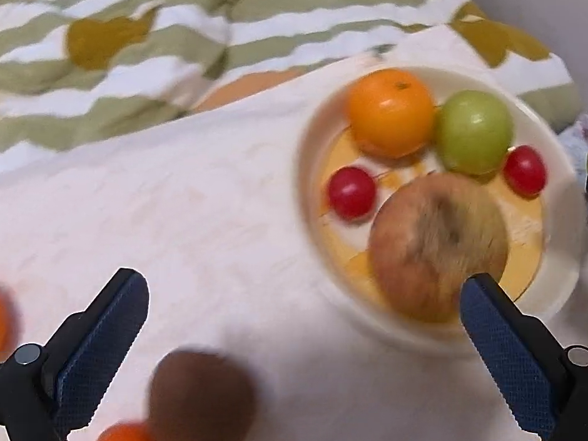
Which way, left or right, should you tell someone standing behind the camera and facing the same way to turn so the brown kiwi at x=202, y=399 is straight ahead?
left
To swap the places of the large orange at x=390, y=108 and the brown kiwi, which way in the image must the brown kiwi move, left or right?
right
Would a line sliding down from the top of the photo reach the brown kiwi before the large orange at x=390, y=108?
no
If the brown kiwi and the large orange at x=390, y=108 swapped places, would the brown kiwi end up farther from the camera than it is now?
yes
